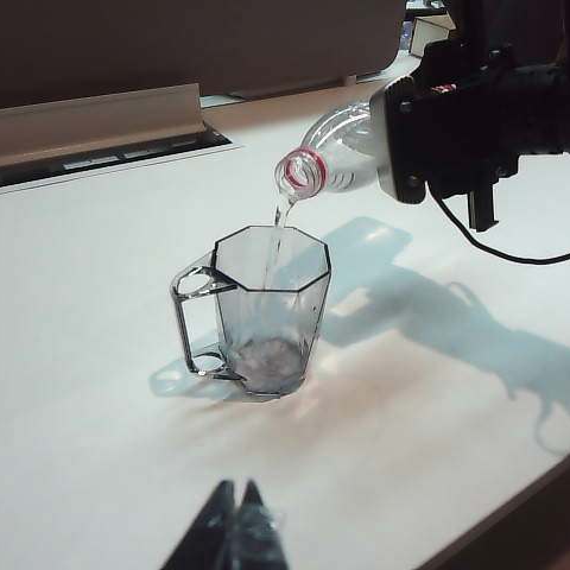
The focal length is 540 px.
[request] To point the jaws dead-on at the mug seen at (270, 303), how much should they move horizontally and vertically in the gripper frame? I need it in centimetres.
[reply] Shift 0.6 centimetres left and 9.2 centimetres down.
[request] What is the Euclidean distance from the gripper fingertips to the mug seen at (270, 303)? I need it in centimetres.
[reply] I'd put it at 24.1 centimetres.
